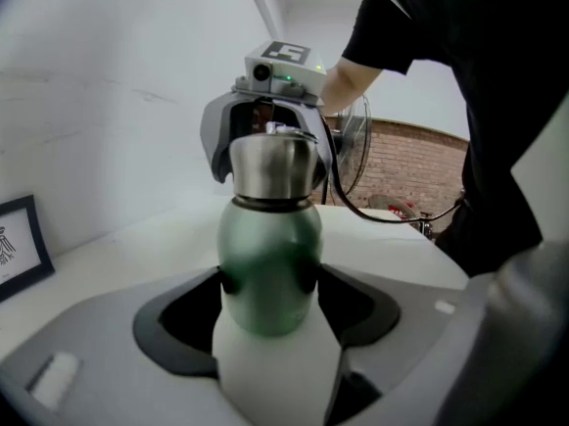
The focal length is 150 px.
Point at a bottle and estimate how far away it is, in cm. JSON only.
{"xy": [270, 227], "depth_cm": 8.4}
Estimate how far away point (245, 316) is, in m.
0.10
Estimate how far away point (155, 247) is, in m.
0.20
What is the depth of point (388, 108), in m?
1.12
